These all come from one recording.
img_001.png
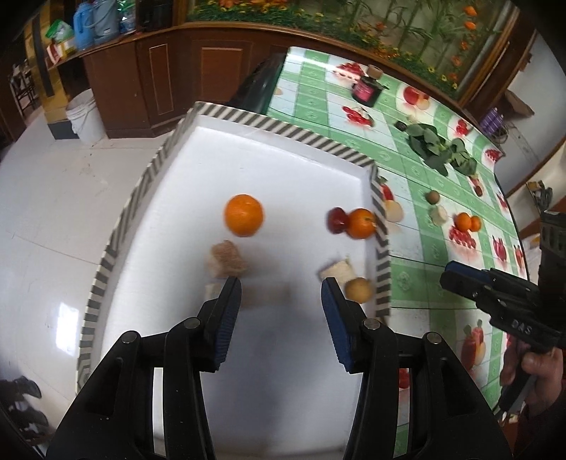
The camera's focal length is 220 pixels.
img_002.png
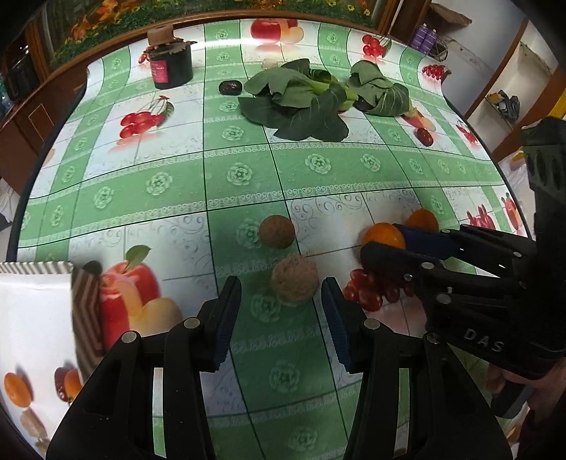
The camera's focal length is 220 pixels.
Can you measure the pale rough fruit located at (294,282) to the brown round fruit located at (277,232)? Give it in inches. approx. 1.3 inches
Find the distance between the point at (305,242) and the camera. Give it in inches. approx. 6.0 inches
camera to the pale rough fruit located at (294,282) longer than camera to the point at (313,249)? no
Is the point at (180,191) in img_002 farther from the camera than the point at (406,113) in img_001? no
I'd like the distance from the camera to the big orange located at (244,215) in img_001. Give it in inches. approx. 6.6 inches
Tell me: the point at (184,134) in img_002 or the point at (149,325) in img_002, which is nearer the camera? the point at (149,325) in img_002
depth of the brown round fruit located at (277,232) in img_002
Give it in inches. approx. 5.3 inches
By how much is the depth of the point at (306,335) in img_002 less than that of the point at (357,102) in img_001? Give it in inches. 10.4 inches
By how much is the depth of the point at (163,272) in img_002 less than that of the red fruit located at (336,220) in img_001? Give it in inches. 3.0 inches
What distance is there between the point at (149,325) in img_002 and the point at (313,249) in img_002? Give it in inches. approx. 4.9 inches
